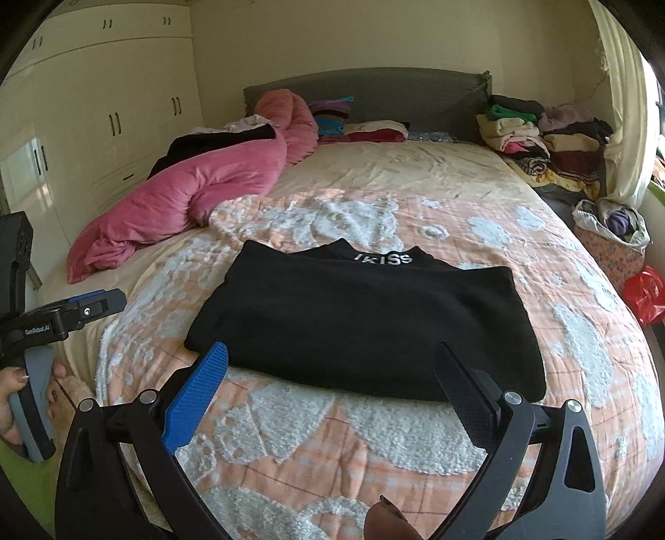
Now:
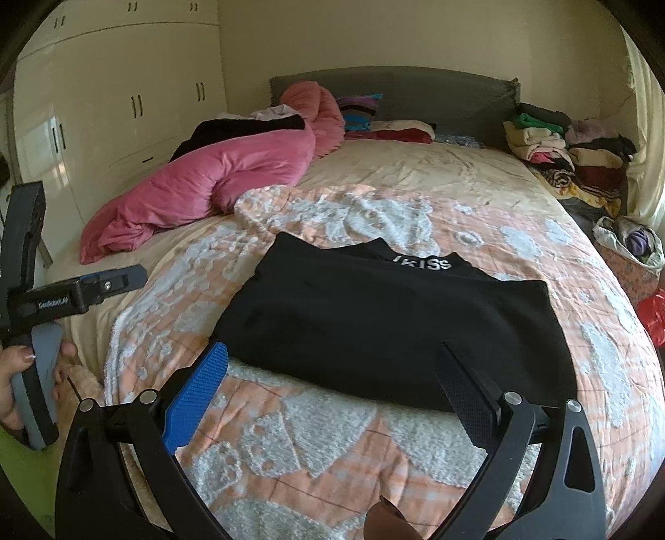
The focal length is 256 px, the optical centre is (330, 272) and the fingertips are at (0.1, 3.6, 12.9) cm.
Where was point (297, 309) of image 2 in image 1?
[260, 310]
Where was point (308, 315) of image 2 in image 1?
[270, 314]
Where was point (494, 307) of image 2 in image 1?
[454, 296]
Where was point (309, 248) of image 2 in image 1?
[275, 253]
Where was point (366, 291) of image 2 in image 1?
[325, 289]
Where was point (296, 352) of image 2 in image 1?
[258, 348]
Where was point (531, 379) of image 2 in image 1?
[492, 363]
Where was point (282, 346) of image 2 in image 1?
[246, 344]
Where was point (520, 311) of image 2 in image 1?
[482, 298]
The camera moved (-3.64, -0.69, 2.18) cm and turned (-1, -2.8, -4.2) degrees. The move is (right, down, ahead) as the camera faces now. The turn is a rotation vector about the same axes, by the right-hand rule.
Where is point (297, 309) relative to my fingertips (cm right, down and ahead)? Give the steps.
Match in image 1: (260, 310)
Lens distortion: too large to triangulate
Depth ~ 28.2 cm
Right of the camera = (x - centre x) * depth / focal length = (297 - 330) * 28.2 / 256 = -3.6 cm
Down from the camera = (y - centre y) * depth / focal length = (309 - 272) * 28.2 / 256 = 4.1 cm
Offset = (right, down, depth) - fingertips = (-3.6, 4.1, 28.2) - (0.1, 3.6, 12.9) = (-3.7, 0.5, 15.3) cm
Between the fingers? no
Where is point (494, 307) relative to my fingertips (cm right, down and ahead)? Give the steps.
Match in image 1: (454, 296)
Lens distortion: too large to triangulate
Depth ~ 27.3 cm
Right of the camera ~ 20.7 cm
Down from the camera ~ 4.4 cm
Offset = (right, down, depth) - fingertips = (20.7, 4.4, 27.3) - (0.1, 3.6, 12.9) = (20.6, 0.8, 14.4) cm
Between the fingers? no
